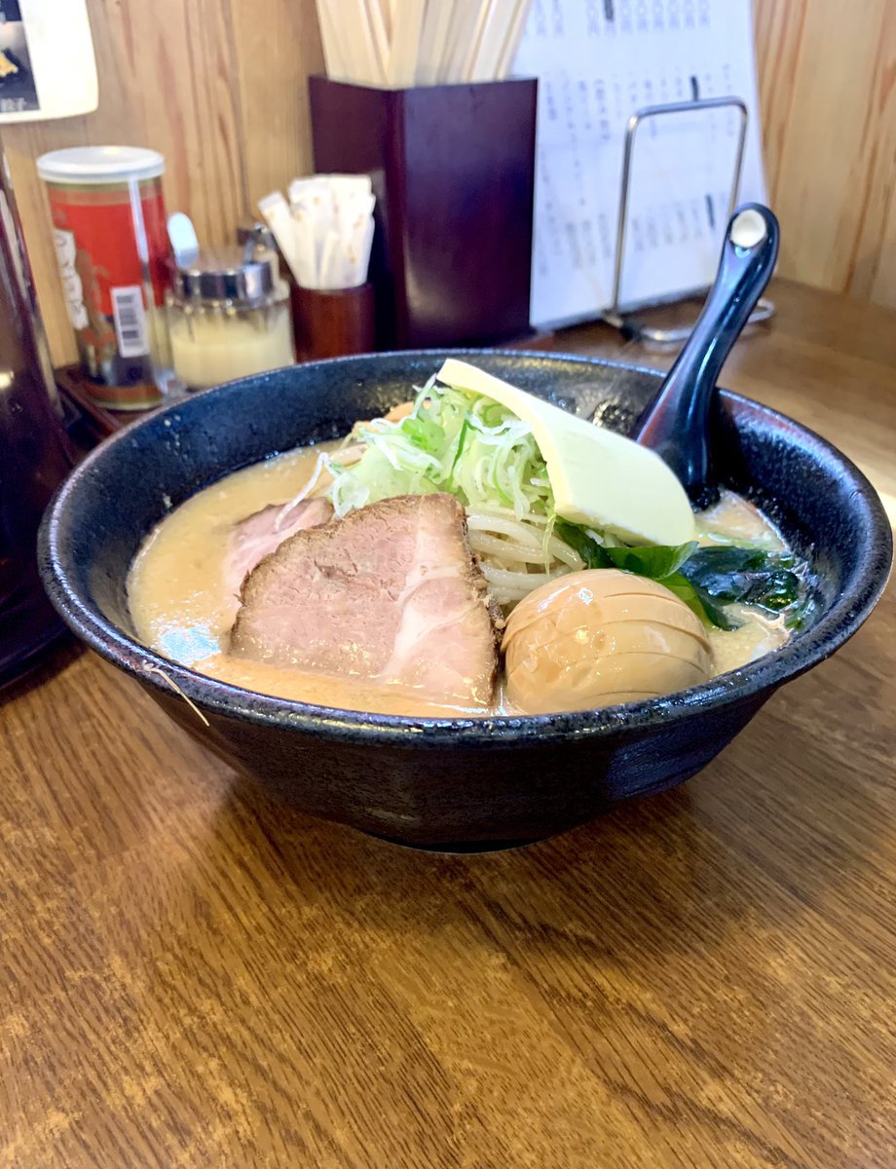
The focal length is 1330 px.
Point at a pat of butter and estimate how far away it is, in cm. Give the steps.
Pixel: (592, 468)
Edges: (448, 360), (690, 538)
Size in the image = √((690 − 448)² + (538 − 360)²) = 300 px
Actual size ≈ 8.2 cm
Depth = focal length × actual size / size in the image = 1330 × 8.2 / 300 = 36.4 cm
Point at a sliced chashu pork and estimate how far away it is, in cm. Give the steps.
Pixel: (379, 602)
Edges: (243, 590), (488, 612)
Size in the image = √((488 − 243)² + (612 − 590)²) = 246 px
Actual size ≈ 6.4 cm
Depth = focal length × actual size / size in the image = 1330 × 6.4 / 246 = 34.6 cm
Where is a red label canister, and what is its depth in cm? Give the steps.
Pixel: (112, 265)
Edges: (95, 148), (133, 408)
Size in the image = √((133 − 95)² + (408 − 148)²) = 263 px
Actual size ≈ 9.7 cm
Depth = focal length × actual size / size in the image = 1330 × 9.7 / 263 = 49.1 cm
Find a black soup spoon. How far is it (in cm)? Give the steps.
Pixel: (709, 353)
Edges: (672, 468), (761, 204)
Size in the image = √((761 − 672)² + (468 − 204)²) = 279 px
Actual size ≈ 8.8 cm
Depth = focal length × actual size / size in the image = 1330 × 8.8 / 279 = 41.9 cm
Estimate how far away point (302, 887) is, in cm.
32.0
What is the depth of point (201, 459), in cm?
42.0
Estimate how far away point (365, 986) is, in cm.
29.9
